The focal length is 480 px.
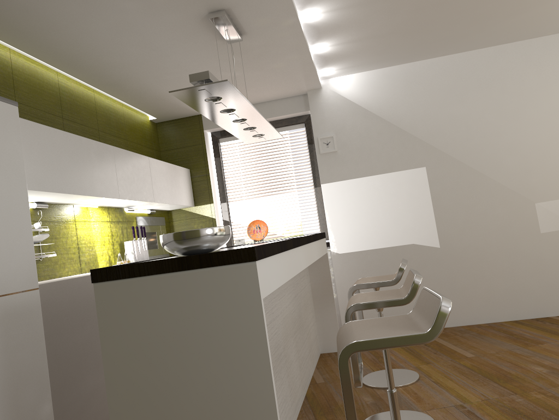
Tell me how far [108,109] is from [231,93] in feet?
7.67

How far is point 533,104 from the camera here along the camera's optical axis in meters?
4.83

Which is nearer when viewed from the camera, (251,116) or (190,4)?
(190,4)

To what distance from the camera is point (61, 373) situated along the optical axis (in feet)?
8.77

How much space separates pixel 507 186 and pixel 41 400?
14.4ft

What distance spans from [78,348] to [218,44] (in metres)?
2.35

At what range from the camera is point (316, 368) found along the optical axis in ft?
13.5

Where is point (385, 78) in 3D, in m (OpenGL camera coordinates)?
(1.12, 1.38, -5.10)

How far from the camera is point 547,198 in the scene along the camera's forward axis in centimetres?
478

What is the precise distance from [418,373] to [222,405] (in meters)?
2.27

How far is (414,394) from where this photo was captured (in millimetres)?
3206

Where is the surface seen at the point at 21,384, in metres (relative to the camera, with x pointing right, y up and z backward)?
(-1.26, -0.85, -2.37)

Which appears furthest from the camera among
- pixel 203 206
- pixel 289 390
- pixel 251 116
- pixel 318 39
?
pixel 203 206

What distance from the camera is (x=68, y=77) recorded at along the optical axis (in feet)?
13.1

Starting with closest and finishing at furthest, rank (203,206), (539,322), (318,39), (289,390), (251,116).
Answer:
(289,390) → (251,116) → (318,39) → (539,322) → (203,206)

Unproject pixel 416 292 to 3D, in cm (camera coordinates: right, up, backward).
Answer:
(72, -43, -255)

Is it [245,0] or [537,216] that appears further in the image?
[537,216]

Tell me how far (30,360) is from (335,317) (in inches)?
110

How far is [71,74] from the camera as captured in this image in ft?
12.6

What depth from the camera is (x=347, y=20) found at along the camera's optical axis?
3799 millimetres

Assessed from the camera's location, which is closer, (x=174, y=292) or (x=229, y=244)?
(x=174, y=292)

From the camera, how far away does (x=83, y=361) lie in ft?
9.46

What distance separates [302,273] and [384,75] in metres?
2.33
